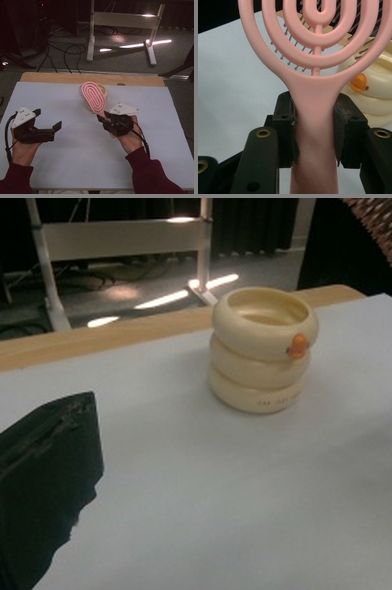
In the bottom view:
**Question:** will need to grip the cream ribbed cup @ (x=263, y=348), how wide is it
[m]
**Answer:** Approximately 0.096 m

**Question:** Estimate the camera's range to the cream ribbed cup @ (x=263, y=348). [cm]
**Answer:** Approximately 30.8 cm

